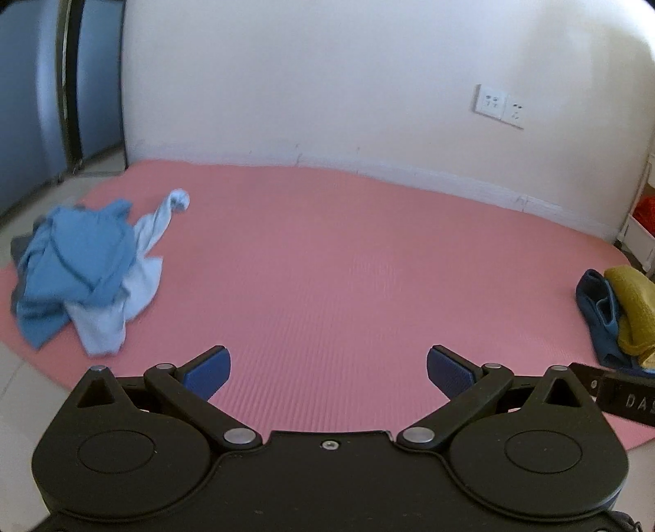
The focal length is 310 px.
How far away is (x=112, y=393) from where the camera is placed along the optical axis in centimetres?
6.6

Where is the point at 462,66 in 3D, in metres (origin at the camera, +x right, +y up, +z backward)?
(0.348, 0.566, -0.635)

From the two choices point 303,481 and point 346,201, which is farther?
point 346,201

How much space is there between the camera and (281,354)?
1.273 ft

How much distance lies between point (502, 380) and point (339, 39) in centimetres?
86.6

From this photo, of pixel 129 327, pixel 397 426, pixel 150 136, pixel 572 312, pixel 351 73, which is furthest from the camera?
pixel 150 136

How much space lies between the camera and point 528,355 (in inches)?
16.14

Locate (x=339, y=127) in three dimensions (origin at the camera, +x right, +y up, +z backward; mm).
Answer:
(16, 424, -803)

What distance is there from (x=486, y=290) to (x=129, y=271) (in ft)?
2.111

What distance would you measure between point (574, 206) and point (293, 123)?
0.966m

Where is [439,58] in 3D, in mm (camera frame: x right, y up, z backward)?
(282, 582, -634)

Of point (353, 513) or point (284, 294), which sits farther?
point (284, 294)

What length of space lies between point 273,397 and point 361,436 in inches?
11.99

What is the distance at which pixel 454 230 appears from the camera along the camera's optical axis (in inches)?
27.30

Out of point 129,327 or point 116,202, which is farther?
point 116,202

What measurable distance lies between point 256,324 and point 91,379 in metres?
0.355

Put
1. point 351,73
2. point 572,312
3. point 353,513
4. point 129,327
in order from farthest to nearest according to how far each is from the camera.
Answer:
1. point 351,73
2. point 572,312
3. point 129,327
4. point 353,513

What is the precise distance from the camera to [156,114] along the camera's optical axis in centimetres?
80.0

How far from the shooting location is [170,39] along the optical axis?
633 millimetres

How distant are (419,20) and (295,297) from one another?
0.764m

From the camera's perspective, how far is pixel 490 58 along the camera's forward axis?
1.970ft

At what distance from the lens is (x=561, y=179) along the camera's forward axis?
0.764 m

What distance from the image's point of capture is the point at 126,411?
2.36 inches
